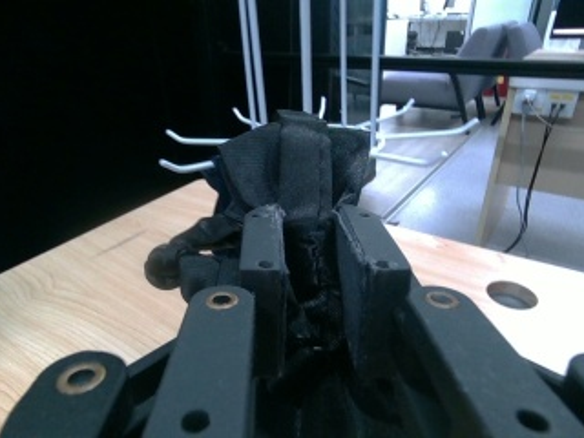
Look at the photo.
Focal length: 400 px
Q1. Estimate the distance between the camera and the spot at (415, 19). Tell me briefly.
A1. Estimated at 4.792 m.

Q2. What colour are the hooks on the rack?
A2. The hooks on the rack are white.

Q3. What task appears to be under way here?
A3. Possibly hanging a fabric item on a rack

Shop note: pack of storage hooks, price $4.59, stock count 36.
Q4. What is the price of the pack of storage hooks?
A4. The pack of storage hooks costs $4.59.

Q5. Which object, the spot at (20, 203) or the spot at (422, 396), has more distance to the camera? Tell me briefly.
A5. the spot at (20, 203)

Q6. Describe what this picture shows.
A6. A black robot gripper holds a dark fabric item over a light wooden table, with a hooked rack just ahead and an office area with a sofa in the background.

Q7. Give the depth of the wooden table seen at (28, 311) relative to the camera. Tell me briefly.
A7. The depth is 0.433 m.

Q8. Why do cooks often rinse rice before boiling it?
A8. Rinsing washes away surface starch so the cooked grains are less sticky.

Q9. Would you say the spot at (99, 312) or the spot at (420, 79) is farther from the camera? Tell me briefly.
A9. It's the spot at (420, 79).

